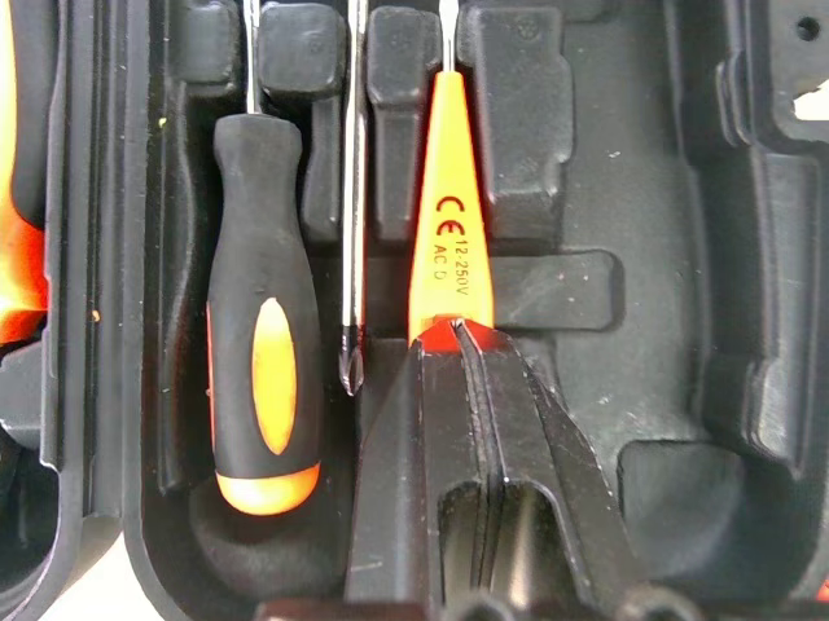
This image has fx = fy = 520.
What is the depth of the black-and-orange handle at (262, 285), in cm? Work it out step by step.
Actual size: about 8.0 cm
Edge pixels: (256, 114), (271, 514)
Apparent size = sqrt((271 - 256)^2 + (514 - 114)^2) = 400 px
Distance from the camera = focal length * actual size / apparent size = 520 * 8.0 / 400 = 10.4 cm
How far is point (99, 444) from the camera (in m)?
0.099
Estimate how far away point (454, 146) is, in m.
0.103
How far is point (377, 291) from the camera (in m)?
0.114
